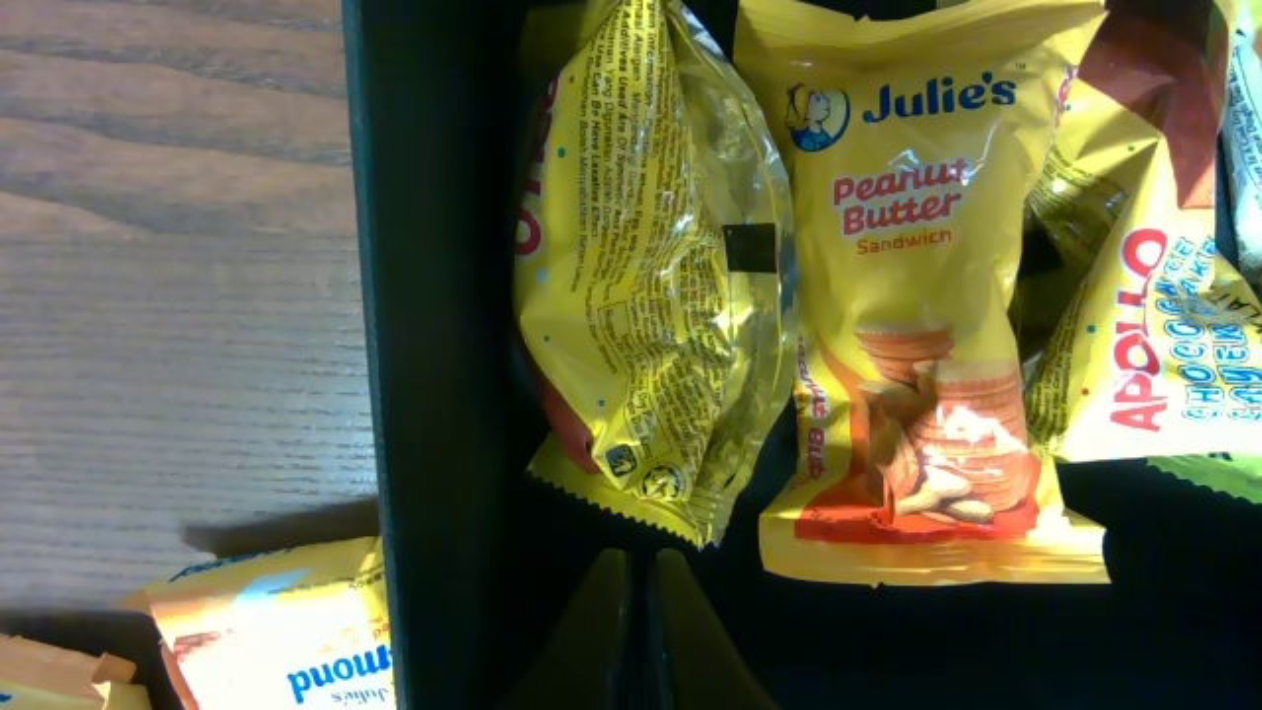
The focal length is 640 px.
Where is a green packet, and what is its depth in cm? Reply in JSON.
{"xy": [1225, 472], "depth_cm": 12.4}
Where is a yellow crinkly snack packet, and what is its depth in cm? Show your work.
Location: (651, 294)
Opposite edges: (515, 273), (779, 273)
Size in the image = 779 − 515 = 264 px
Real size ≈ 4.9 cm
Depth = focal length × real size / size in the image = 640 × 4.9 / 264 = 11.9 cm
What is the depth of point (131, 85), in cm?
14.2
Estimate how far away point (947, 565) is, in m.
0.123
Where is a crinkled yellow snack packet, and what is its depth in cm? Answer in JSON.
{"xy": [1146, 391], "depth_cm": 11.2}
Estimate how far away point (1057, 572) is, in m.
0.119
